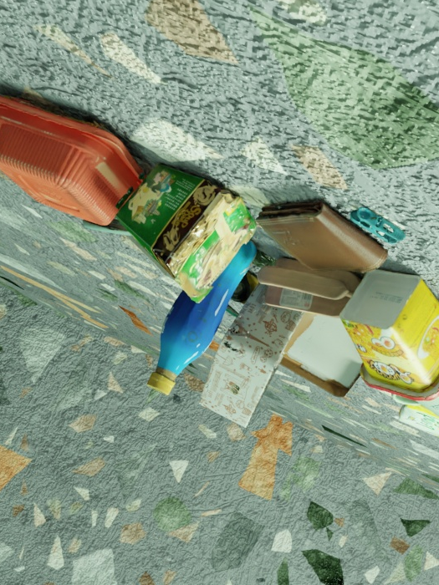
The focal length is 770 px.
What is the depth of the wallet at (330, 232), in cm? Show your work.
Opposite edges: (272, 204), (366, 272)
Real size parallel to the image plane: about 12.2 cm
Size in the image = sqrt((366 - 272)^2 + (272 - 204)^2) = 116 px
Depth = focal length * real size / size in the image = 770 * 12.2 / 116 = 81.0 cm
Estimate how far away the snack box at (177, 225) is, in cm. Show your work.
Opposite edges: (143, 180), (229, 264)
Real size parallel to the image plane: about 13.6 cm
Size in the image = sqrt((229 - 143)^2 + (264 - 180)^2) = 120 px
Depth = focal length * real size / size in the image = 770 * 13.6 / 120 = 87.3 cm
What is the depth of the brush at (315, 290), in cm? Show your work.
Opposite edges: (257, 276), (351, 295)
Real size parallel to the image plane: about 11.6 cm
Size in the image = sqrt((351 - 257)^2 + (295 - 276)^2) = 96 px
Depth = focal length * real size / size in the image = 770 * 11.6 / 96 = 93.0 cm
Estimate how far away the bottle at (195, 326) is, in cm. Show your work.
Opposite edges: (246, 242), (166, 394)
Real size parallel to the image plane: about 21.3 cm
Size in the image = sqrt((246 - 166)^2 + (394 - 242)^2) = 172 px
Depth = focal length * real size / size in the image = 770 * 21.3 / 172 = 95.4 cm
